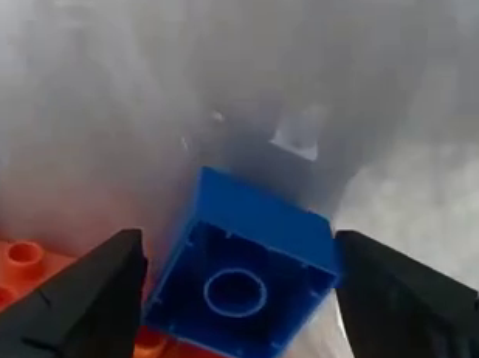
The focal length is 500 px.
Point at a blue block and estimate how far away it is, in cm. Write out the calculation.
Location: (251, 271)
Opposite edges: (217, 352), (281, 199)
Span in the image = sqrt((281 - 217)^2 + (352 - 199)^2) = 166 px
Physical span ≈ 3.3 cm
Depth = focal length * physical span / span in the image = 500 * 3.3 / 166 = 9.9 cm
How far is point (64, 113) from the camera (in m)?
0.113
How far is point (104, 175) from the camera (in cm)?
12.0
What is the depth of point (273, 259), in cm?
9.4
